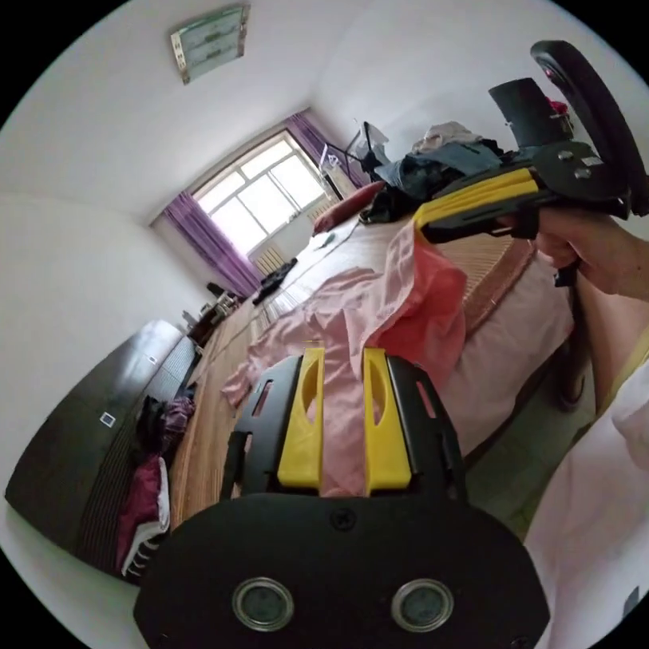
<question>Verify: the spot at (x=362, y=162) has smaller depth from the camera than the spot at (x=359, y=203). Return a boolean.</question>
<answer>False</answer>
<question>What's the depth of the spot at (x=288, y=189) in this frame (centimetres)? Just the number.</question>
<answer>522</answer>
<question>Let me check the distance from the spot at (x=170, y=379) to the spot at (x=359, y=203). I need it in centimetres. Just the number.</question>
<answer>257</answer>
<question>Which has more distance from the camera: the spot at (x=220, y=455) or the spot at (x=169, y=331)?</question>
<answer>spot at (x=169, y=331)</answer>
